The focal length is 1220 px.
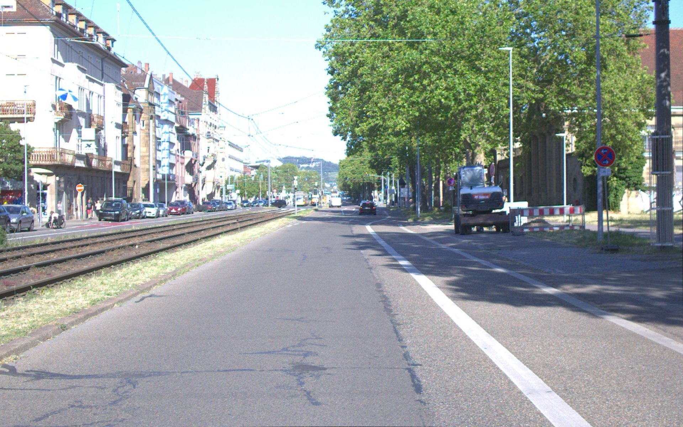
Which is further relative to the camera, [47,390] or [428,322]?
[428,322]

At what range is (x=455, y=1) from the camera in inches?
2519

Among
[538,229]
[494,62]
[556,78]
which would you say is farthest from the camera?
[556,78]

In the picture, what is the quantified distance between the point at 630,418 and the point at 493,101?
176 feet

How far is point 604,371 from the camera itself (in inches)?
434

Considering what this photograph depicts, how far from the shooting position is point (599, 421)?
8.49m

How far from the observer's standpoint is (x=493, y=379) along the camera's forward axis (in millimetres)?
10336

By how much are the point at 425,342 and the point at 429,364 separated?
1.71 m

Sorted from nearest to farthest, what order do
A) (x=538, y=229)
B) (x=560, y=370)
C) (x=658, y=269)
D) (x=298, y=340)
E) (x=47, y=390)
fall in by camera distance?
(x=47, y=390)
(x=560, y=370)
(x=298, y=340)
(x=658, y=269)
(x=538, y=229)

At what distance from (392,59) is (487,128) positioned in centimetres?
592

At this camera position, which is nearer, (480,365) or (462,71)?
(480,365)

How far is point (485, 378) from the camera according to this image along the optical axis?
33.9ft

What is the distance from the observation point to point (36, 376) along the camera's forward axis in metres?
10.2

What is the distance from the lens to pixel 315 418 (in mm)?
8325

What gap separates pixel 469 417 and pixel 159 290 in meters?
11.7

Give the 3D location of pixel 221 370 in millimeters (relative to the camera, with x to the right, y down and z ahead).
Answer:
(-1028, 1404, 10675)

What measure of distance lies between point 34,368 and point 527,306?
8.86 m

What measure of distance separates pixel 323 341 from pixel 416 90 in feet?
163

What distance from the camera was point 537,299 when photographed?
19.2 meters

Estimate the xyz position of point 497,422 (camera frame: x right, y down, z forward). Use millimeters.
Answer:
(1096, 1464, 8414)

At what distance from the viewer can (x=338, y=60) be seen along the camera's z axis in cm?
6850

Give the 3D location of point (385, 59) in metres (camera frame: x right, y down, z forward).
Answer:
(2.38, -7.61, 62.29)
